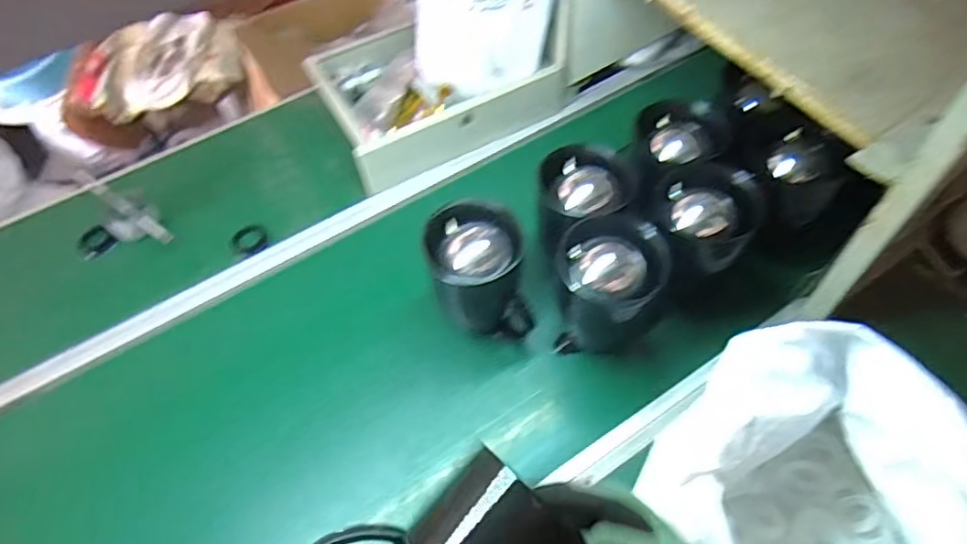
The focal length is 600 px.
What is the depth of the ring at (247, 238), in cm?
99.9
